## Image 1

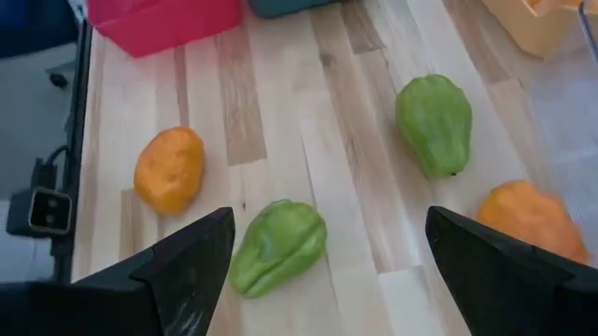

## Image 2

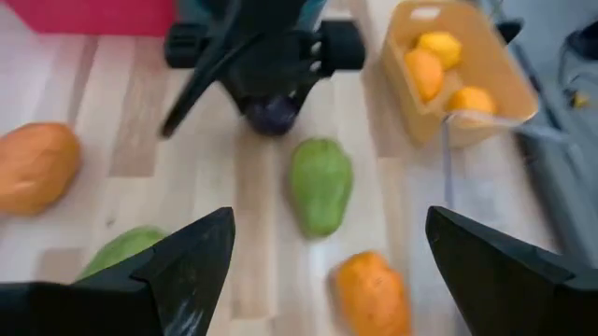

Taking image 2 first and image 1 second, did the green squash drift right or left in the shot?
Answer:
right
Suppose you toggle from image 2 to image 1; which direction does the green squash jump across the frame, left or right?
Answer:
right
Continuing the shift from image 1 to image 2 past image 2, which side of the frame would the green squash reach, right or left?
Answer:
left
